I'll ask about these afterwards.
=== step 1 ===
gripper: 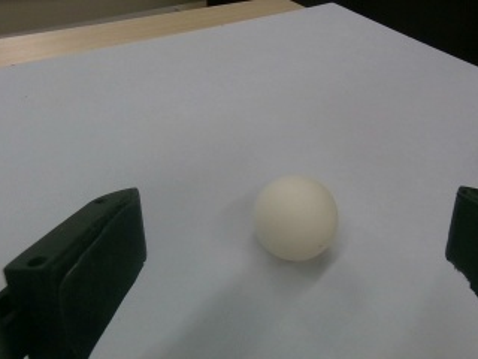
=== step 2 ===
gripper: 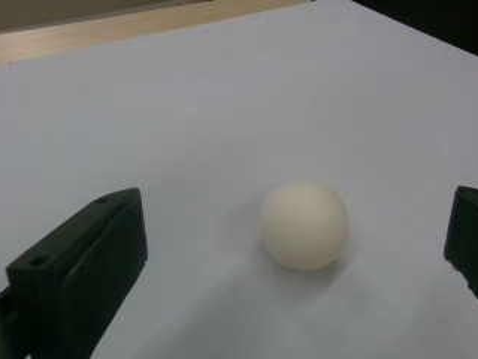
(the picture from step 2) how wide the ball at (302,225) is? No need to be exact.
I'd say 4cm.

